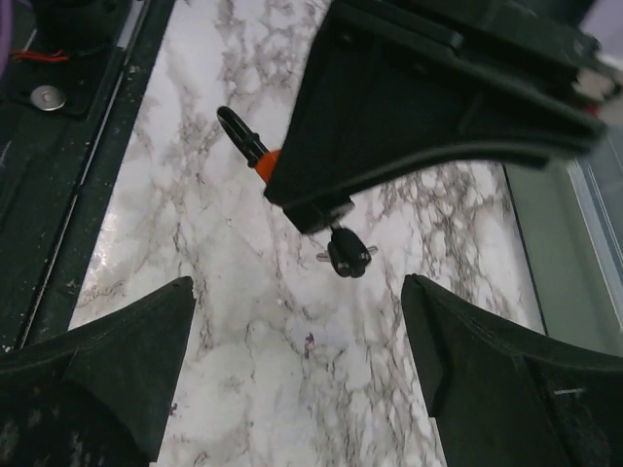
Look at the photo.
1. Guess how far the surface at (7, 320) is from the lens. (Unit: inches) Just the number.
11.9
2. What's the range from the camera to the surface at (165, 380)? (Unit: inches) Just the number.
4.8
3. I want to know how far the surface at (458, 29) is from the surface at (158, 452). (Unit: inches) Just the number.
6.5
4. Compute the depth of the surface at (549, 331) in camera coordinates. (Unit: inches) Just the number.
18.3
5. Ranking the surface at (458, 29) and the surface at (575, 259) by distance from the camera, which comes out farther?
surface at (575, 259)
